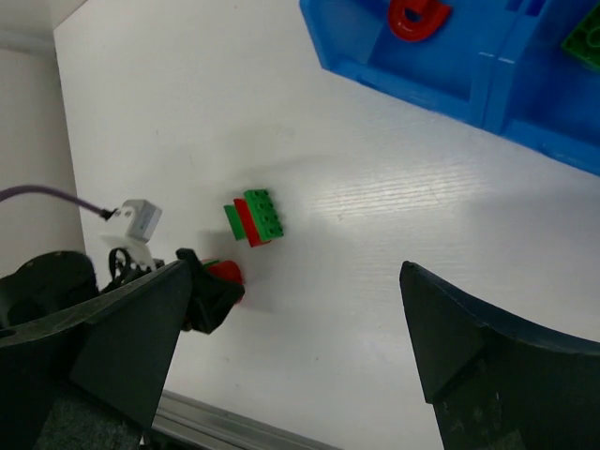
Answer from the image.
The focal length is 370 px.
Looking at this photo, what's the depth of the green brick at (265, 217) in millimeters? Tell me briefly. About 435 millimeters.
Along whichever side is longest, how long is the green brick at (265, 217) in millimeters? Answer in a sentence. My estimate is 62 millimeters.
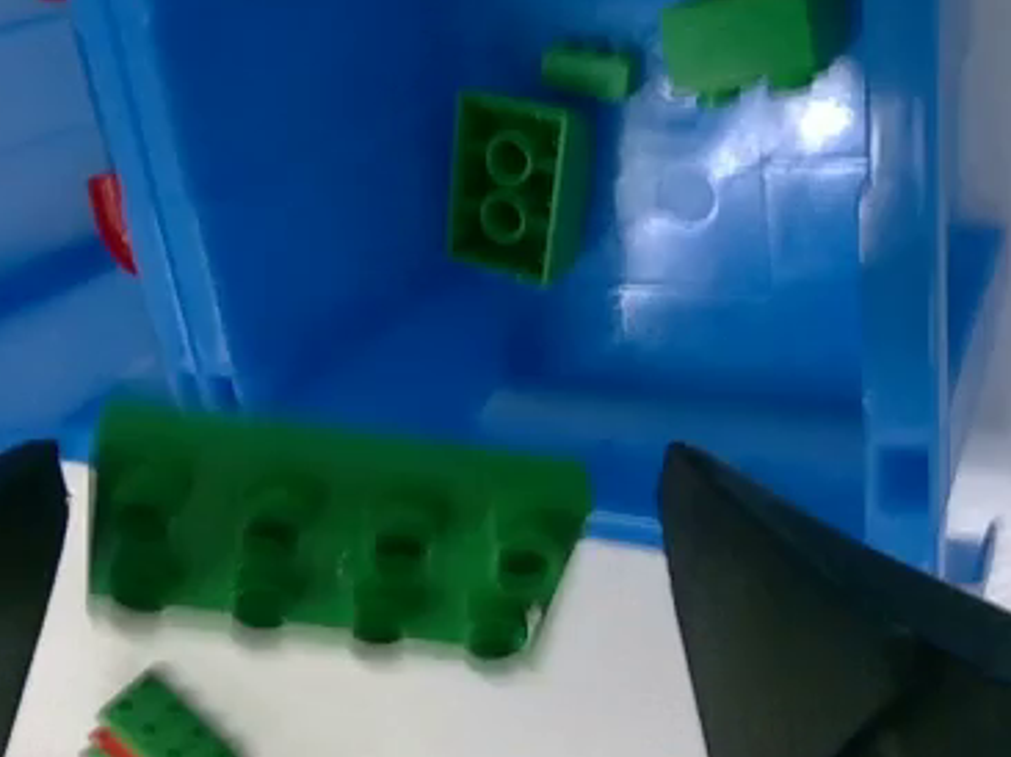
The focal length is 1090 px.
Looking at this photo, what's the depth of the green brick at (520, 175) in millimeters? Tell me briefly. About 285 millimeters.
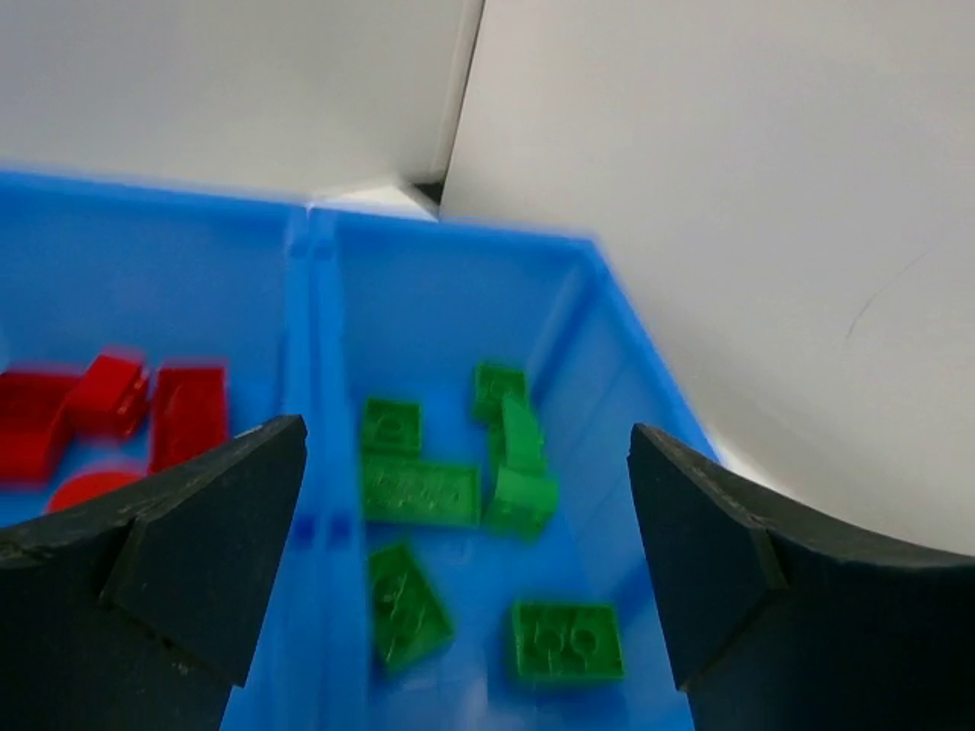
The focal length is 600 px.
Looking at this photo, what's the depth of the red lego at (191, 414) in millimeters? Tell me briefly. About 278 millimeters.
